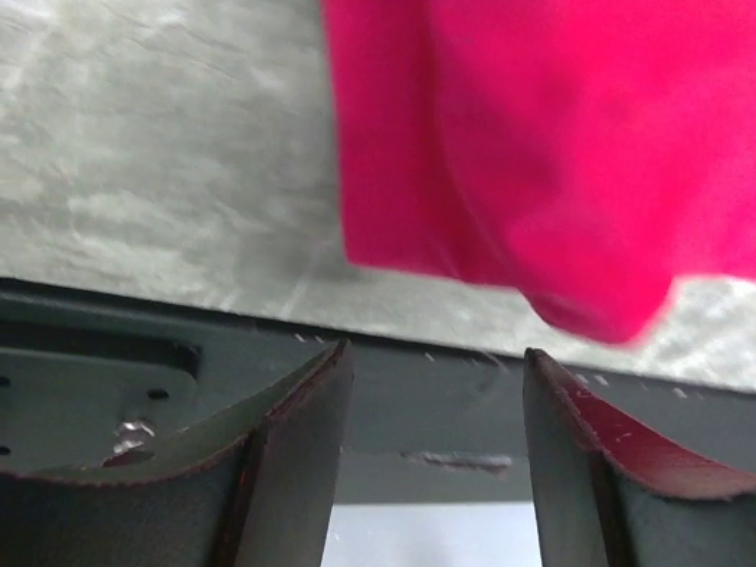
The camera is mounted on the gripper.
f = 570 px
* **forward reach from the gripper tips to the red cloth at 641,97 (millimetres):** 37
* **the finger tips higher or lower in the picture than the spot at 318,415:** higher
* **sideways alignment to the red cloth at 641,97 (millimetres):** 48 right
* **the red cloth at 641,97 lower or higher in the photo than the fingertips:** higher
